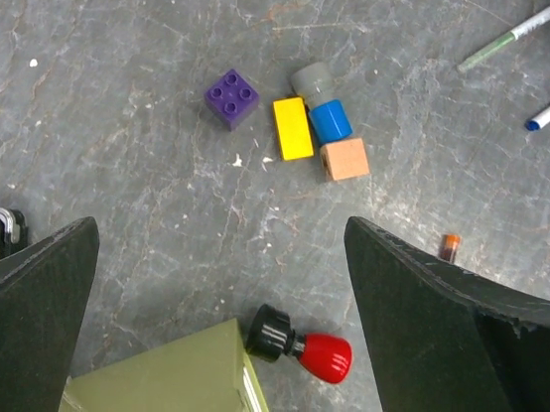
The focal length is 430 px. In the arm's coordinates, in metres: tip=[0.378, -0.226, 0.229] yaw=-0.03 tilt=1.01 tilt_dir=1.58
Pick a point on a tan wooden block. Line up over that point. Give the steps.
Tan wooden block: pixel (343, 153)
Where the gripper would land: (237, 228)
Gap right in the image ≈ 0.084 m
Gap up in the image ≈ 0.059 m
Image right, in the arm's axes = (cos(yaw), sin(yaw)) = (cos(-0.03), sin(-0.03)) = (1.000, -0.030)
Image up, in the arm's axes = (-sin(yaw), cos(yaw)) = (0.030, 1.000)
Move = gap right × image right + gap up × image up = 0.084 × (1.000, -0.030) + 0.059 × (0.030, 1.000) = (0.086, 0.056) m
Goal = tip + move = (0.378, -0.226) + (0.086, 0.056) = (0.464, -0.170) m
Distance to move = √(0.086² + 0.056²) = 0.103 m
Lined up to begin with (within 0.02 m)? 0.103 ≥ 0.02, so no
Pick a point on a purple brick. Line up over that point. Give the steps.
Purple brick: pixel (232, 96)
Where the gripper would land: (237, 228)
Gap right in the image ≈ -0.002 m
Gap up in the image ≈ 0.103 m
Image right, in the arm's axes = (cos(yaw), sin(yaw)) = (cos(-0.03), sin(-0.03)) = (1.000, -0.030)
Image up, in the arm's axes = (-sin(yaw), cos(yaw)) = (0.030, 1.000)
Move = gap right × image right + gap up × image up = -0.002 × (1.000, -0.030) + 0.103 × (0.030, 1.000) = (0.001, 0.103) m
Goal = tip + move = (0.378, -0.226) + (0.001, 0.103) = (0.379, -0.123) m
Distance to move = √(0.001² + 0.103²) = 0.103 m
Lined up to begin with (within 0.02 m)? 0.103 ≥ 0.02, so no
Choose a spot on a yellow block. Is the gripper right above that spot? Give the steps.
Yellow block: pixel (291, 114)
Where the gripper would land: (237, 228)
Gap right in the image ≈ 0.045 m
Gap up in the image ≈ 0.094 m
Image right, in the arm's axes = (cos(yaw), sin(yaw)) = (cos(-0.03), sin(-0.03)) = (1.000, -0.030)
Image up, in the arm's axes = (-sin(yaw), cos(yaw)) = (0.030, 1.000)
Move = gap right × image right + gap up × image up = 0.045 × (1.000, -0.030) + 0.094 × (0.030, 1.000) = (0.048, 0.093) m
Goal = tip + move = (0.378, -0.226) + (0.048, 0.093) = (0.426, -0.133) m
Distance to move = √(0.048² + 0.093²) = 0.105 m
Lined up (within 0.02 m)? 0.105 ≥ 0.02, so no
